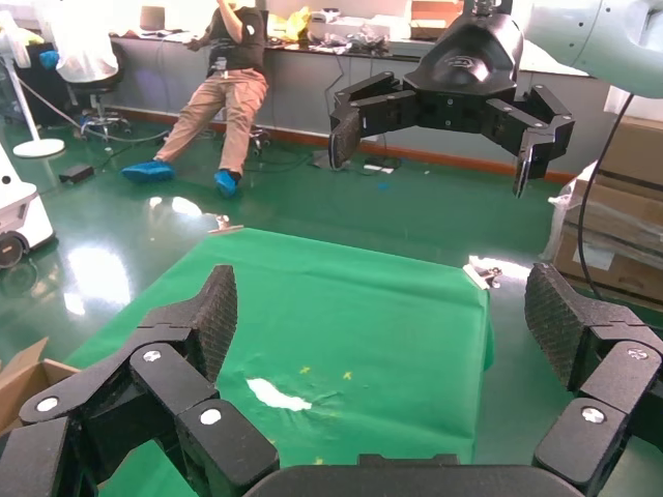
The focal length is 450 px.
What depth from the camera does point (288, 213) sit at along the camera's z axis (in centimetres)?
262.3

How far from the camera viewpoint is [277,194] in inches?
111.38

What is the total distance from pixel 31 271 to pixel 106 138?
180.2 cm

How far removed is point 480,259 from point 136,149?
268.1cm

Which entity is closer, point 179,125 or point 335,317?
point 335,317

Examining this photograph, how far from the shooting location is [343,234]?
242.4cm

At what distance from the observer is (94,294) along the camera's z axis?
2032 mm

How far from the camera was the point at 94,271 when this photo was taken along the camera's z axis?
216.8 cm

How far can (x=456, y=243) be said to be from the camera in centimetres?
232.2

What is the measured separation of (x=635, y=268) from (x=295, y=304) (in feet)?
5.316

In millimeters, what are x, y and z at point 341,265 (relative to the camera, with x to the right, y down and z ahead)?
(20, 34, 879)

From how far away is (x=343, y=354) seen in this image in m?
0.684

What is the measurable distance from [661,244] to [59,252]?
2707mm

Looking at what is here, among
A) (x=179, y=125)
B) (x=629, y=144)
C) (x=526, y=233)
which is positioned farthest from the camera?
(x=179, y=125)

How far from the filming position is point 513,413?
1.451 meters

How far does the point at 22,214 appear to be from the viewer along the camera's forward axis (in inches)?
86.23

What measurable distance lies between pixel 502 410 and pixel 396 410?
104.4 cm

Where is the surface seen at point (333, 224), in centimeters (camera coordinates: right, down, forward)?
(1.2, -13.4, 250.9)

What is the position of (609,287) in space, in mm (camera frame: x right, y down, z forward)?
(1183, 165, 1846)

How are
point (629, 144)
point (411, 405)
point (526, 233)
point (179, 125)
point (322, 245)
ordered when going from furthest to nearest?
point (179, 125) > point (526, 233) > point (629, 144) > point (322, 245) > point (411, 405)

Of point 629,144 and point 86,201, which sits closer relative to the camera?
point 629,144

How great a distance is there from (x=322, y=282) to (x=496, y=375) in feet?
3.441
